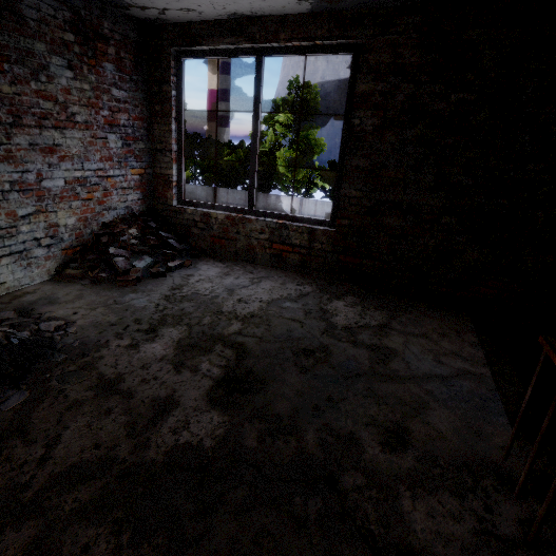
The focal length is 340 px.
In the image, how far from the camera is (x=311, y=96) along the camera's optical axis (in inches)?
783

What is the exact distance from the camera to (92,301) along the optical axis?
3535mm

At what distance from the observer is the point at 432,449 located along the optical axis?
2.18 m

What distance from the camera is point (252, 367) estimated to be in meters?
2.75

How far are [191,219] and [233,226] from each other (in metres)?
0.75

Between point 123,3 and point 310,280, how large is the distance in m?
4.13

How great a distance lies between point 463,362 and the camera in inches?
123

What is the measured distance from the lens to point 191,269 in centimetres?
466

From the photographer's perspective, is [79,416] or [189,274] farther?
[189,274]

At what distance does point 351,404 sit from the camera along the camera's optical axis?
2.48m

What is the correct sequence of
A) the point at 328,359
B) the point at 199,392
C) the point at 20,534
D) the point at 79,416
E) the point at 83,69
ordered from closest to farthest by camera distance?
the point at 20,534, the point at 79,416, the point at 199,392, the point at 328,359, the point at 83,69

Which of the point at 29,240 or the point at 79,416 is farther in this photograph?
the point at 29,240

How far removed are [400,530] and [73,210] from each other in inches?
174

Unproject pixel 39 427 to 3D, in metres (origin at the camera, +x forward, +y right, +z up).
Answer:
(2.00, -1.43, -0.90)

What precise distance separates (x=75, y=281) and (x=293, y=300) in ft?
8.61

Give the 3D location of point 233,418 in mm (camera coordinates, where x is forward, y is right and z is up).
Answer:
(2240, -293, -911)

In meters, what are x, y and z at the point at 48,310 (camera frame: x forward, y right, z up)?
(3.27, -2.29, -0.32)

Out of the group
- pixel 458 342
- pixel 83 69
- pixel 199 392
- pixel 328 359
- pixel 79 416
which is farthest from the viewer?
pixel 83 69

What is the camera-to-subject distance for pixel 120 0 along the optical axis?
12.2 feet

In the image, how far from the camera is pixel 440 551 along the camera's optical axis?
5.40 ft

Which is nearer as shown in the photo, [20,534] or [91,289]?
[20,534]

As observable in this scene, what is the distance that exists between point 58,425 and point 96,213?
10.3 feet

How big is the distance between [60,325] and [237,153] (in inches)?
915
